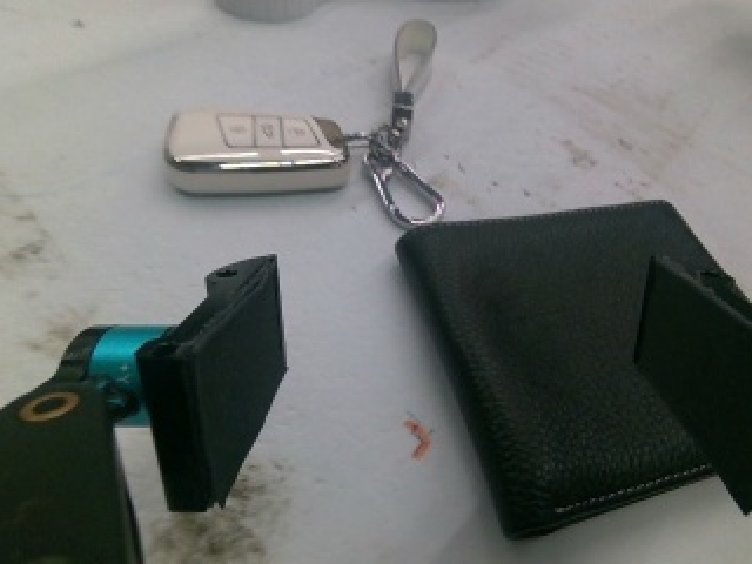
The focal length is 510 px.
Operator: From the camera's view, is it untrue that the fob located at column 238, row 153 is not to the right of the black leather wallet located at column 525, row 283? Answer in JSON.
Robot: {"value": "no"}
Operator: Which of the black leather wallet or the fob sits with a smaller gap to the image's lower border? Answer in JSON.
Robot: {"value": "the black leather wallet"}
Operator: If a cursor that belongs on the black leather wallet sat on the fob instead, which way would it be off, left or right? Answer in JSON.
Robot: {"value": "left"}
